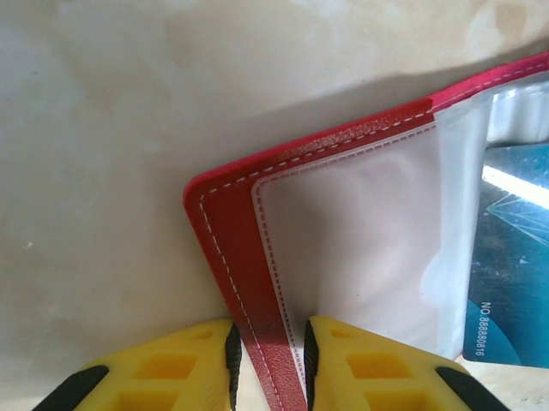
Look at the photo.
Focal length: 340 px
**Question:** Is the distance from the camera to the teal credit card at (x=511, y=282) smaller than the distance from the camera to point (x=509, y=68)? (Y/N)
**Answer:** N

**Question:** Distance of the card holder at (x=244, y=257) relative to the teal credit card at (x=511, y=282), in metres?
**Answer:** 0.085 metres

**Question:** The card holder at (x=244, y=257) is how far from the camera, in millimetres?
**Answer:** 78 millimetres

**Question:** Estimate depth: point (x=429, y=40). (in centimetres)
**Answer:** 7.5 centimetres

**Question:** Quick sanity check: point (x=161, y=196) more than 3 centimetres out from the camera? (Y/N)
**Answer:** Y

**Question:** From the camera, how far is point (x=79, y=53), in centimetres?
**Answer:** 5.7 centimetres

